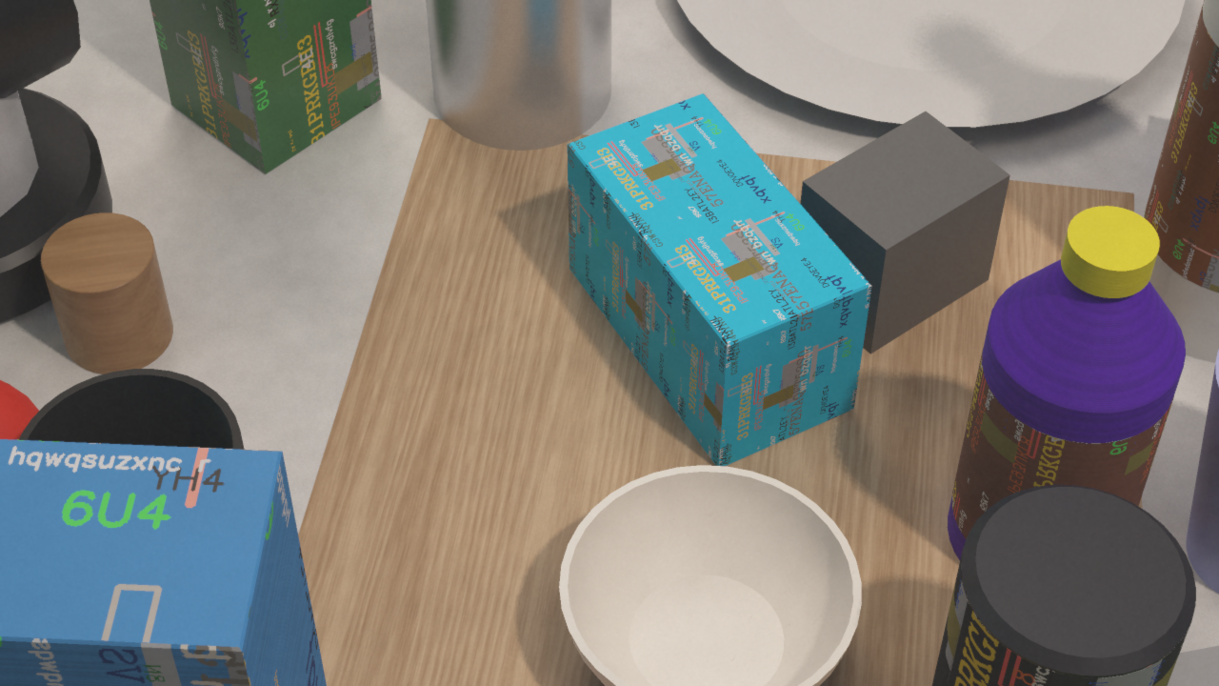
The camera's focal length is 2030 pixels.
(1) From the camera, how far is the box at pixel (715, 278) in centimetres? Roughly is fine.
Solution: The box at pixel (715, 278) sits 78 centimetres from the camera.
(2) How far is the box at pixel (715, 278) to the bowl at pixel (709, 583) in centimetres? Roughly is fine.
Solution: The direct distance between the box at pixel (715, 278) and the bowl at pixel (709, 583) works out to 12 centimetres.
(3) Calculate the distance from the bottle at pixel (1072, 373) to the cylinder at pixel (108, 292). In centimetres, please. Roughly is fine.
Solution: The direct distance between the bottle at pixel (1072, 373) and the cylinder at pixel (108, 292) works out to 38 centimetres.
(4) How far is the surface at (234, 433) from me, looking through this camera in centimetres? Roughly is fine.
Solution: From the viewpoint of this photo, the surface at (234, 433) is 71 centimetres away.
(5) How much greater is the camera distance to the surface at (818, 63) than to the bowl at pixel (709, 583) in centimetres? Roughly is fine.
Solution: The range offset of the surface at (818, 63) beyond the bowl at pixel (709, 583) is 19 centimetres.
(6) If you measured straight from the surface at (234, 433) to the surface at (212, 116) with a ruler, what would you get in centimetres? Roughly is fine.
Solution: A string stretched from the surface at (234, 433) to the surface at (212, 116) would measure 26 centimetres.
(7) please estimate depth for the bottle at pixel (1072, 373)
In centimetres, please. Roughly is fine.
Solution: Relative to the camera, the bottle at pixel (1072, 373) sits at a depth of 68 centimetres.
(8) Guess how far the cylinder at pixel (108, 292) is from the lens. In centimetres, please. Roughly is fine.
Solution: The distance from the camera to the cylinder at pixel (108, 292) is 81 centimetres.
